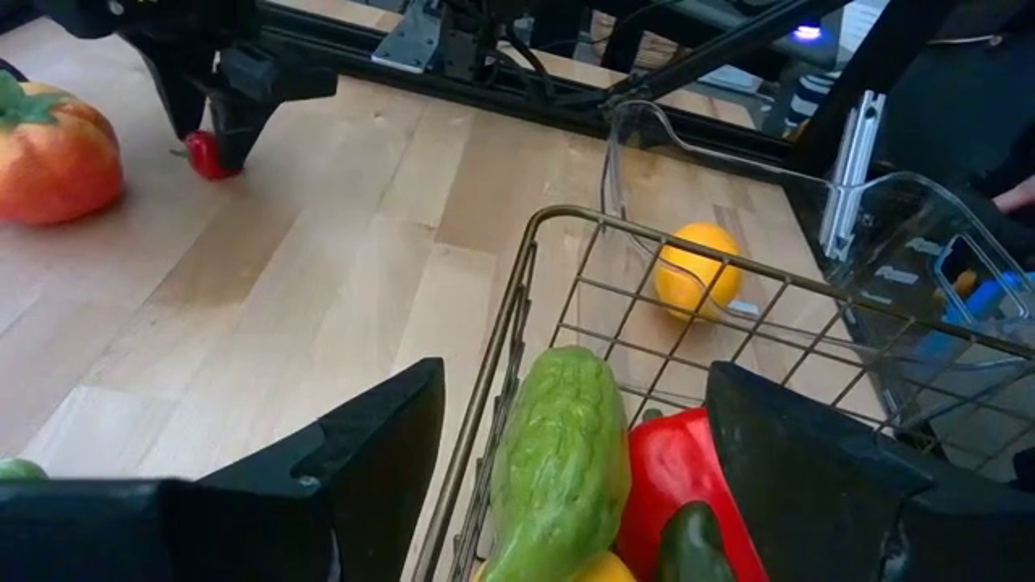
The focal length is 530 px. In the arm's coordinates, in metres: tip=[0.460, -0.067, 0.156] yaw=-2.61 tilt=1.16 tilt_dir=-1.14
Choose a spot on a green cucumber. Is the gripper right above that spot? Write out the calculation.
Green cucumber: pixel (557, 453)
Where the gripper would land: (504, 521)
Offset right in the image ≈ 0.017 m
Offset up in the image ≈ 0.023 m
Image right, in the arm's axes = (cos(yaw), sin(yaw)) = (cos(-2.61), sin(-2.61)) = (-0.862, -0.507)
Image up, in the arm's axes = (-sin(yaw), cos(yaw)) = (0.507, -0.862)
Move = offset right × image right + offset up × image up = 0.017 × (-0.862, -0.507) + 0.023 × (0.507, -0.862) = (-0.003, -0.028) m
Goal = tip + move = (0.460, -0.067) + (-0.003, -0.028) = (0.457, -0.095) m
Length of the move = √((-0.003)² + (-0.028)²) = 0.028 m
Lined up (within 0.02 m)? 0.028 ≥ 0.02, so no
